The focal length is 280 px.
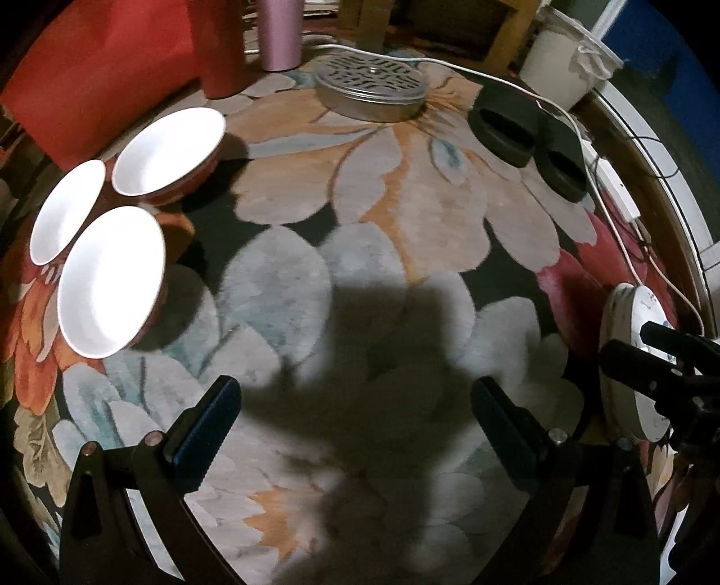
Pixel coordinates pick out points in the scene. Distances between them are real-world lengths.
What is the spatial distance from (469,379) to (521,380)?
54 mm

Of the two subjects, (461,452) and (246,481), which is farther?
(461,452)

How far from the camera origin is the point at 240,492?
14.2 cm

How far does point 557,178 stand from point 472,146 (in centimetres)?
12.5

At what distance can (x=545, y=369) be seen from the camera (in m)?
0.202

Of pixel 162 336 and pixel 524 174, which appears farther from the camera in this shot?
pixel 524 174

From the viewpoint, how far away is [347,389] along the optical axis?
6.96 inches

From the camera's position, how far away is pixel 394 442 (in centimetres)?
17.0

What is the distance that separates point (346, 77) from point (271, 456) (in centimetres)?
36.0

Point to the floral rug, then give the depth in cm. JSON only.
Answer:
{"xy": [405, 202], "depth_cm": 23.0}

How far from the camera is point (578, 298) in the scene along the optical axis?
9.23 inches

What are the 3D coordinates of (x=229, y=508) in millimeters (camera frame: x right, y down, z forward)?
(-90, 145, 136)

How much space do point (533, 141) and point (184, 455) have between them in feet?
1.400

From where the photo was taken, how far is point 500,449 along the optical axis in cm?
7.7

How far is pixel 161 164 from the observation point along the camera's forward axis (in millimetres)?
188

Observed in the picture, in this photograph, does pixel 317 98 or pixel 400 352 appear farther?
pixel 317 98

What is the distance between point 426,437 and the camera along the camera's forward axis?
173 mm

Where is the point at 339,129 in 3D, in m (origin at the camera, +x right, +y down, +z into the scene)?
(-0.021, -0.177, 0.250)
